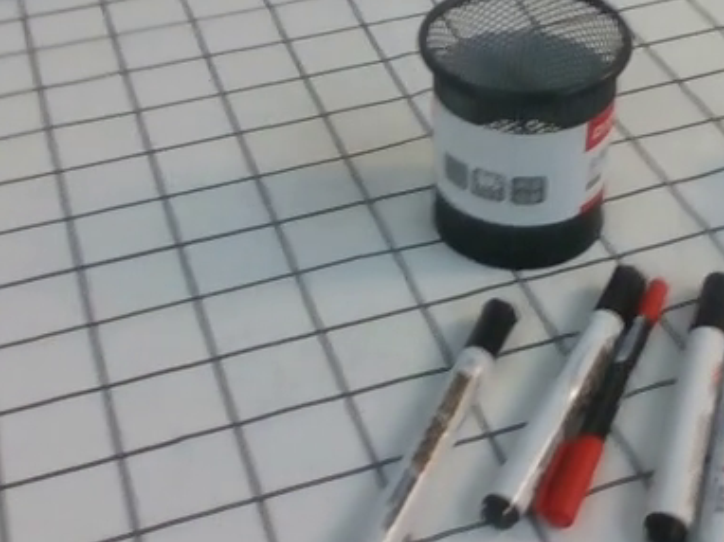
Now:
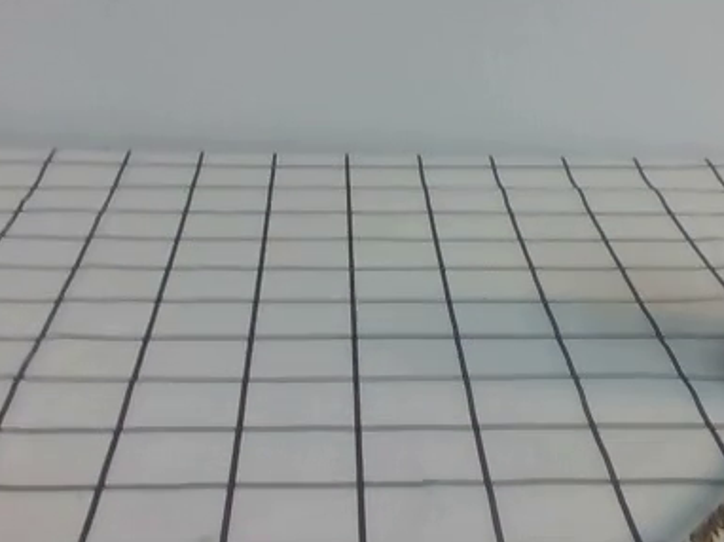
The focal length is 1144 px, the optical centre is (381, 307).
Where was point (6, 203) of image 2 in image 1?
out of view
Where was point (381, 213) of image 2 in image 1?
[75, 82]
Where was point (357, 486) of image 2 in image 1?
[117, 458]
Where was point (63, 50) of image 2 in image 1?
out of view
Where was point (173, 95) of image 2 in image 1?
out of view
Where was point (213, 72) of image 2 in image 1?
out of view
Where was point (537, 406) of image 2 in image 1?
[268, 318]
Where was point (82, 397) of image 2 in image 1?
out of view
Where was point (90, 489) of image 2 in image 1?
out of view
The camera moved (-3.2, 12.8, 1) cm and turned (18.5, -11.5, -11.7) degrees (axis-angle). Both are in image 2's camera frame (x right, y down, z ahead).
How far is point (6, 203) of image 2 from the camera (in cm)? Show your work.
Same point in image 1: out of view, so can't triangulate
Depth by eye ≈ 68.8 cm
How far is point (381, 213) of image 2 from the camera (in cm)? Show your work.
Same point in image 1: (75, 82)
Lens distortion: small
Without the rotation = (75, 82) rotated by (-18.5, 11.5, 11.7) degrees = (327, 423)
Disparity in y = 423 - 213 = 210 px
Pixels from centre = 423 - 307 = 116 px
Depth = (focal length * move down - pixels from centre * move ahead) / disparity = (1144 * 12.8 - 116 * 1) / 210 = (14643.2 - 116) / 210 = 14527.2 / 210 = 69.2 cm
